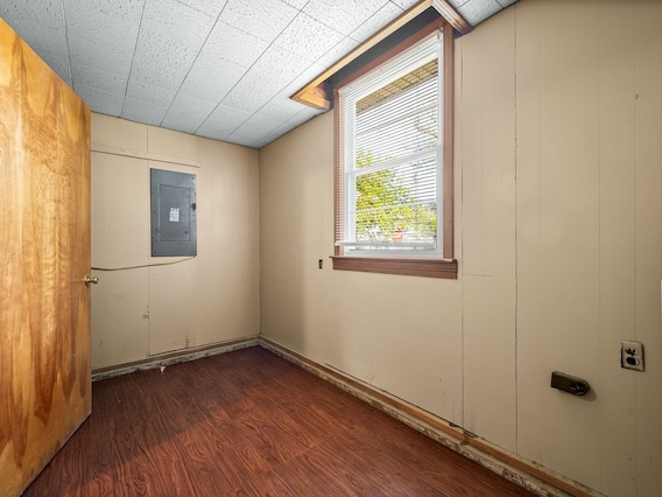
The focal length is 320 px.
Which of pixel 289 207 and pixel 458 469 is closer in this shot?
pixel 458 469

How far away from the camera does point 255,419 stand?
231 centimetres

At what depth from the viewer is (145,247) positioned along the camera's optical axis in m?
3.28

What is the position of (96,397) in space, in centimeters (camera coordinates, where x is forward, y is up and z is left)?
(263, -123, 195)

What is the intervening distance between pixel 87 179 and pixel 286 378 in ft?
7.56

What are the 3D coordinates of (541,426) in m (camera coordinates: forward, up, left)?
(1.63, -0.90, -1.06)

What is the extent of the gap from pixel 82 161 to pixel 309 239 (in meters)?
1.91

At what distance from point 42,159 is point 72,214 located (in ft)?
1.38

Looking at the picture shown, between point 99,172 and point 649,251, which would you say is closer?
point 649,251

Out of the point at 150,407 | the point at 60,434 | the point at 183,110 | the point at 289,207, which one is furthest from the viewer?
the point at 289,207

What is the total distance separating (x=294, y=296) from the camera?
3478mm

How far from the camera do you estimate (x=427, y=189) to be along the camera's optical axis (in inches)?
85.5

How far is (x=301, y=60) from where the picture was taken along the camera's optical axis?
218cm

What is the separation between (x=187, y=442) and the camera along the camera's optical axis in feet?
6.68

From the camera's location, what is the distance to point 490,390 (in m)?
1.83

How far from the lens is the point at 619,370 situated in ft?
4.62

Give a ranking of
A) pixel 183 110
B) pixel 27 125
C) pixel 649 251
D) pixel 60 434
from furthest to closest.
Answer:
pixel 183 110 > pixel 60 434 > pixel 27 125 > pixel 649 251

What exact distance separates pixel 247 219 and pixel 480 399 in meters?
3.13

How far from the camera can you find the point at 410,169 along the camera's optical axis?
227 cm

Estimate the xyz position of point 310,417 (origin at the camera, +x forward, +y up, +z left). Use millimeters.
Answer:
(2338, -1231, 150)

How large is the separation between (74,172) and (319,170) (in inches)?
74.0

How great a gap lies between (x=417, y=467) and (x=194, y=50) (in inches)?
113

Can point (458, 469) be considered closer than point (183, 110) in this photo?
Yes
